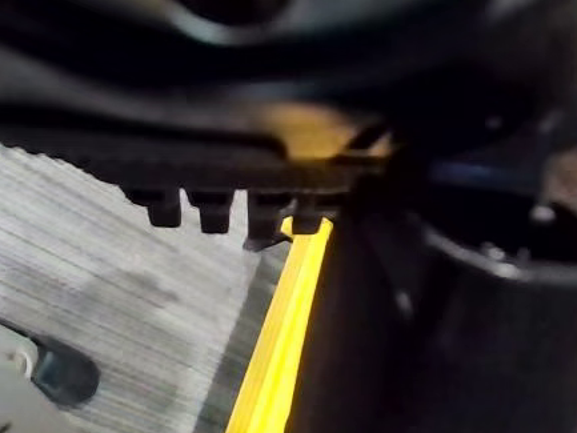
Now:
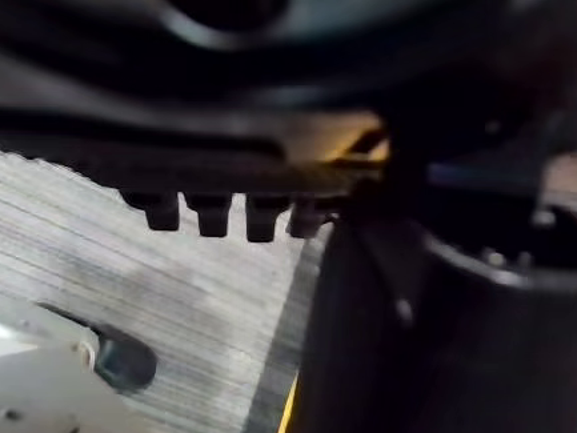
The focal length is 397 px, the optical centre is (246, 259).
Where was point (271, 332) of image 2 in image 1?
[221, 348]
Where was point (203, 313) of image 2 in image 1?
[152, 327]
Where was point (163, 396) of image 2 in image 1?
[104, 411]
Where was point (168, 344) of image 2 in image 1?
[113, 357]
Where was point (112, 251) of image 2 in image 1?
[61, 259]
